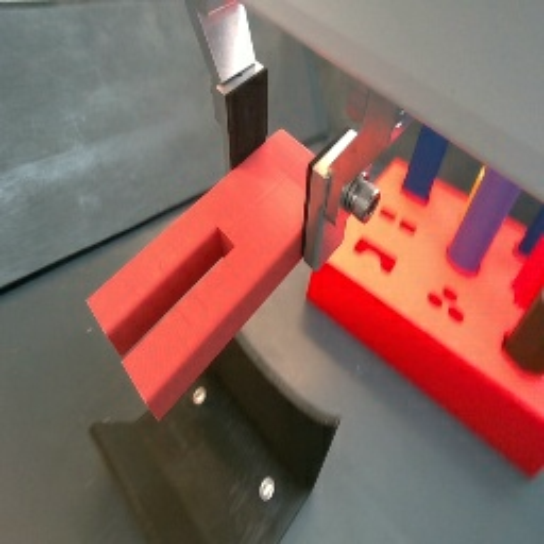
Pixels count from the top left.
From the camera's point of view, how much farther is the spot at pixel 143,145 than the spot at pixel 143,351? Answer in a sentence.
Subtracting the depth of the spot at pixel 143,351 from that of the spot at pixel 143,145 gives 29.1 centimeters.
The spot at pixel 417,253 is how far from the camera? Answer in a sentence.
Judging by eye, the spot at pixel 417,253 is 35.2 centimeters from the camera.
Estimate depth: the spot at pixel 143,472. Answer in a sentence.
The distance from the camera to the spot at pixel 143,472 is 21.7 centimeters.
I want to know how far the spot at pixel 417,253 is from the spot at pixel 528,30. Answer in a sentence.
distance from the spot at pixel 417,253 to the spot at pixel 528,30 is roughly 32.4 centimeters
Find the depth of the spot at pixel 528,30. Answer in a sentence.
The spot at pixel 528,30 is at a depth of 5.2 centimeters.
